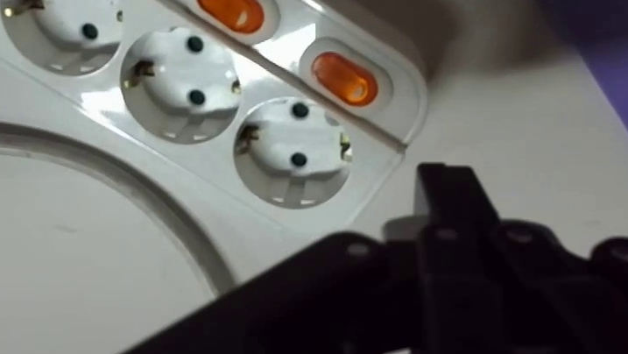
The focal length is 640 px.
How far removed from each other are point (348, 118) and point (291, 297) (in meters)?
0.107

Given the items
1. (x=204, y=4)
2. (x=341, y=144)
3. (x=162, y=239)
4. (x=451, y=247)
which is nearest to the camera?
(x=451, y=247)

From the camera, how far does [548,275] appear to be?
109 mm

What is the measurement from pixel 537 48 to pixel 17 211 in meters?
0.220

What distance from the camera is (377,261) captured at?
12.0 cm

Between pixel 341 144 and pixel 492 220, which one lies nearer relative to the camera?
pixel 492 220

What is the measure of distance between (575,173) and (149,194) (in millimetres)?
169

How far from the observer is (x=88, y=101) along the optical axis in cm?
21.0

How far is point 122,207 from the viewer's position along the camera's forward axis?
272 millimetres

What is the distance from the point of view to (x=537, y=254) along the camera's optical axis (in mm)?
122

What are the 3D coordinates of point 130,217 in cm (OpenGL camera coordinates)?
(-7.7, -1.7, -27.4)

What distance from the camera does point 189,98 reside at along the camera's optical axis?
225 mm

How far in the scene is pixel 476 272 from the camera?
0.361ft

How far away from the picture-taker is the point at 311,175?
23.0 cm

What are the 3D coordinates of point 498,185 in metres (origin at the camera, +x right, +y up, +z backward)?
(0.072, -0.003, -0.250)

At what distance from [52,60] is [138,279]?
113 millimetres

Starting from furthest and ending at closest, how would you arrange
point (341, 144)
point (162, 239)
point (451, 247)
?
point (162, 239), point (341, 144), point (451, 247)

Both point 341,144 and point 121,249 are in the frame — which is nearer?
point 341,144

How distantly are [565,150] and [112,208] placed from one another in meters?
0.183

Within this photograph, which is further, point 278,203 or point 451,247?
point 278,203

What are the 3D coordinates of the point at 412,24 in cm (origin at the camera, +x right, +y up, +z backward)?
(3.5, 5.4, -22.5)

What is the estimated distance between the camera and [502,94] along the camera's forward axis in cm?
23.3

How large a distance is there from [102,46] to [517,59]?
0.476ft
